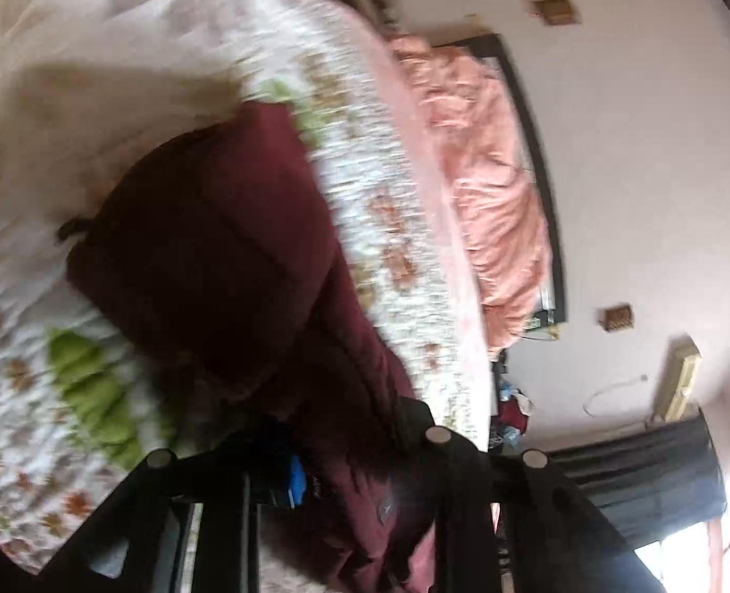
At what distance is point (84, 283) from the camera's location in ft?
0.26

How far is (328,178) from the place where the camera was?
266mm

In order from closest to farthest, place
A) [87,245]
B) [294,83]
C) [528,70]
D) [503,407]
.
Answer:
[87,245] → [294,83] → [528,70] → [503,407]

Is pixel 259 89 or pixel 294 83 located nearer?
pixel 259 89

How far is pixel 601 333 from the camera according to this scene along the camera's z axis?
1985 mm

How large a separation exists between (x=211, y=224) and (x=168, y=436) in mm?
87

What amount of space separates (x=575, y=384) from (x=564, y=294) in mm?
910

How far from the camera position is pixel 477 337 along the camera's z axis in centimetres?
120.5

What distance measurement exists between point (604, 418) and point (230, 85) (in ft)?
11.53

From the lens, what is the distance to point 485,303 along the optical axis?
1.59 m

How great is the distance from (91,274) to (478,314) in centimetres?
142.6

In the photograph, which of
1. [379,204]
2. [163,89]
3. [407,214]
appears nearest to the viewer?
[163,89]

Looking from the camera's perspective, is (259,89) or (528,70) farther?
(528,70)

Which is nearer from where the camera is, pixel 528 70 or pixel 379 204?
pixel 379 204

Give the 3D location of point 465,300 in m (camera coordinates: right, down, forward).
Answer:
(0.338, 0.015, 1.044)

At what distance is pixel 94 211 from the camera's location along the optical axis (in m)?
0.08

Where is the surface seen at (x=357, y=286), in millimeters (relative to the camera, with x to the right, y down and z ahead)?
(-6, -9, 285)

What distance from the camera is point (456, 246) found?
106.1 cm

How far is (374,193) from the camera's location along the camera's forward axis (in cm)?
37.5

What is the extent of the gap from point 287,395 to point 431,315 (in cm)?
43.9

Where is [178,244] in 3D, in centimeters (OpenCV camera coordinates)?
(-5.8, -1.6, 8.7)

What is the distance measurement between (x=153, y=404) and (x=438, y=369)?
1.539 ft

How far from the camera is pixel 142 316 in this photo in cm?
8.8
